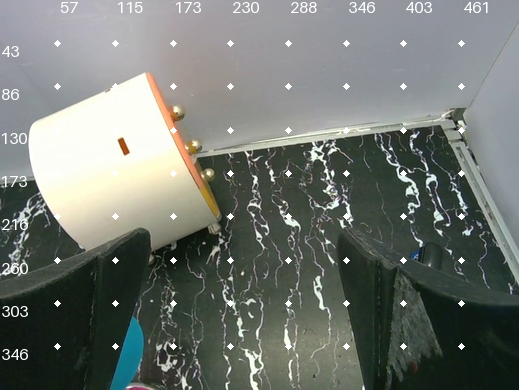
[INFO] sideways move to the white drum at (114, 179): left 159 mm
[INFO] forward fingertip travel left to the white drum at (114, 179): 173 mm
